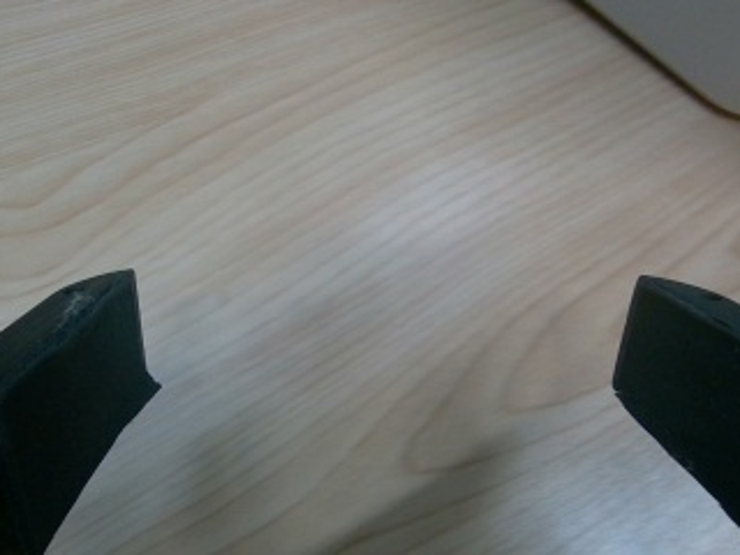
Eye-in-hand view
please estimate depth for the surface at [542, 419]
~125mm
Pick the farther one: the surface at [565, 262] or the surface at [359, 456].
the surface at [565, 262]
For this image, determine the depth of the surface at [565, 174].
~164mm
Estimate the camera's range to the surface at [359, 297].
~137mm
